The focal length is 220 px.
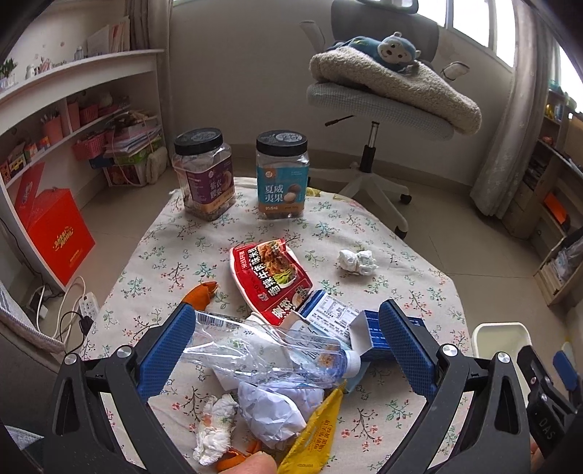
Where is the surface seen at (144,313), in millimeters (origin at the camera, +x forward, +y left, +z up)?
(276, 214, -108)

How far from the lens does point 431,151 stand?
3.604 feet

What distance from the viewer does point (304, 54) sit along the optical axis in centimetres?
84.4

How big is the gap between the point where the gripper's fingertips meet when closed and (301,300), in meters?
0.177

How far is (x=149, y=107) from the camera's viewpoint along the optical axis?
937mm

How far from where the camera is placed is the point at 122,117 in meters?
0.783

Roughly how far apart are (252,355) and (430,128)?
68.2 cm

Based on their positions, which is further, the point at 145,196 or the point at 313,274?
the point at 145,196

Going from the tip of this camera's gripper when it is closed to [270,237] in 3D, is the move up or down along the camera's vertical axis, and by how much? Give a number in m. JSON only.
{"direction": "up", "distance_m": 0.042}

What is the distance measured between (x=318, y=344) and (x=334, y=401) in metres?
0.076

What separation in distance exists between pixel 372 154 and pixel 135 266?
0.881 meters

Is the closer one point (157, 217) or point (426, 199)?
point (157, 217)

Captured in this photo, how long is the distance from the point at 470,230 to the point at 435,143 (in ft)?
1.847

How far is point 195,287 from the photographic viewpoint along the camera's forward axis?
29.7cm

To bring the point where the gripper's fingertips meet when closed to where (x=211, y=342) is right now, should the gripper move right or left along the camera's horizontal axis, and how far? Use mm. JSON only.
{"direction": "left", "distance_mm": 69}

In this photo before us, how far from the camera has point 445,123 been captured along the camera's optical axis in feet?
1.541

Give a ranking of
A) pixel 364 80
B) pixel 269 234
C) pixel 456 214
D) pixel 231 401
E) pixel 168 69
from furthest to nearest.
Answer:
pixel 456 214 → pixel 168 69 → pixel 364 80 → pixel 269 234 → pixel 231 401

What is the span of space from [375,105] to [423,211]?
71.7 cm

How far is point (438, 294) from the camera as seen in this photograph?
33.0 cm

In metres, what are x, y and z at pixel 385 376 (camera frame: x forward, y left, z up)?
(0.235, -0.128, -0.177)

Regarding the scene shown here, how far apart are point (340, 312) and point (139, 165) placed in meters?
1.185

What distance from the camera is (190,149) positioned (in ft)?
1.095

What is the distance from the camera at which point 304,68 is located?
900 millimetres

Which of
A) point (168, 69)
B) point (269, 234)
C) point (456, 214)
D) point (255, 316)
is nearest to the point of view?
point (255, 316)

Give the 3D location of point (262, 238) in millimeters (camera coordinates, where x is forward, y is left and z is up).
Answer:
(404, 44, 5)

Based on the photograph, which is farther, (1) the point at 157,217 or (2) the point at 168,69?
(2) the point at 168,69

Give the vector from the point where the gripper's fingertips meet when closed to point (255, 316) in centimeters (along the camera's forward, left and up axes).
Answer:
(12.5, 3.7, -5.5)
